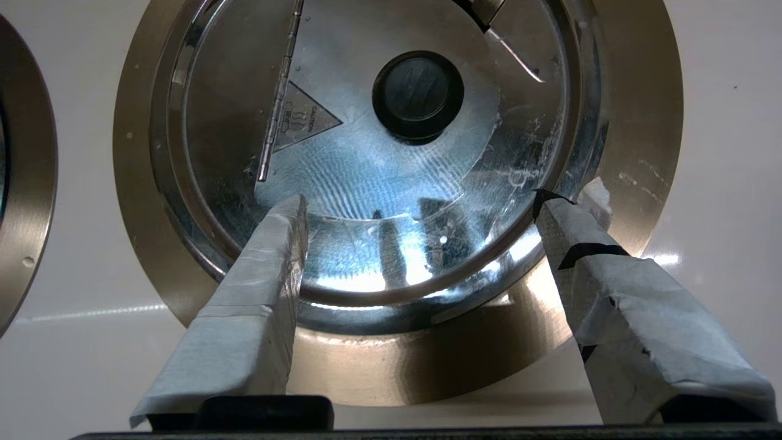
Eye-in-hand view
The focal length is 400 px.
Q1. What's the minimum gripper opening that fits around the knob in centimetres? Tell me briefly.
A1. About 4.2 centimeters across.

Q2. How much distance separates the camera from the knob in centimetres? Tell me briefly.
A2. Somewhere near 18.7 centimeters.

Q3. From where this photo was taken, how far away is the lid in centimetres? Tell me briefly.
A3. The lid sits about 20.3 centimeters away.

